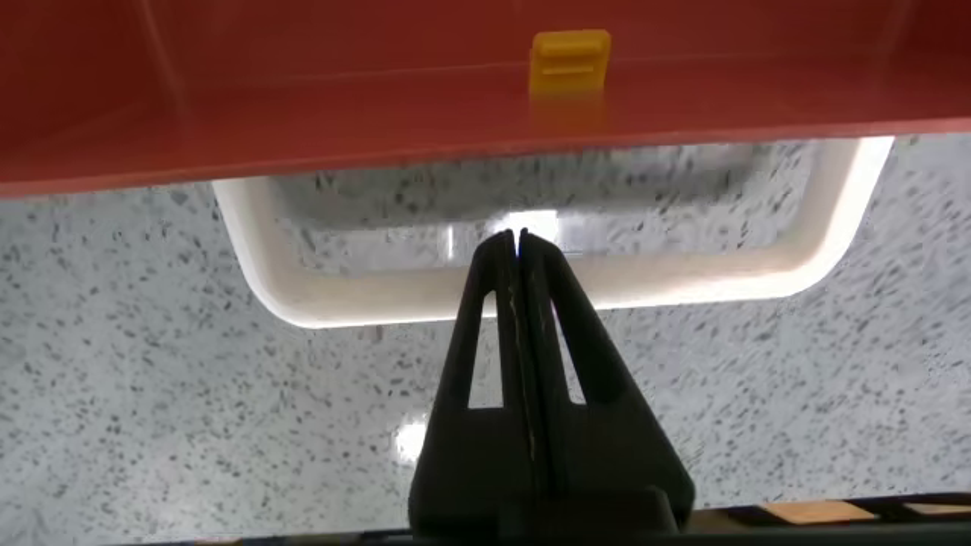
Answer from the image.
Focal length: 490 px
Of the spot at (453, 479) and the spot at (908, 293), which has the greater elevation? Of the spot at (453, 479) and the spot at (908, 293), the spot at (453, 479) is higher.
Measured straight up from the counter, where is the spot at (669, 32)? The spot at (669, 32) is 0 in above the counter.
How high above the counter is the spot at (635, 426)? The spot at (635, 426) is 4 in above the counter.
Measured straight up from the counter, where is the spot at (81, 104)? Measured up from the counter, the spot at (81, 104) is at 1 in.
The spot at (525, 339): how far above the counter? The spot at (525, 339) is 3 in above the counter.
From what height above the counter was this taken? The lens's height over the counter is 6 in.
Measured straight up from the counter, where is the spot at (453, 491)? Measured up from the counter, the spot at (453, 491) is at 4 in.
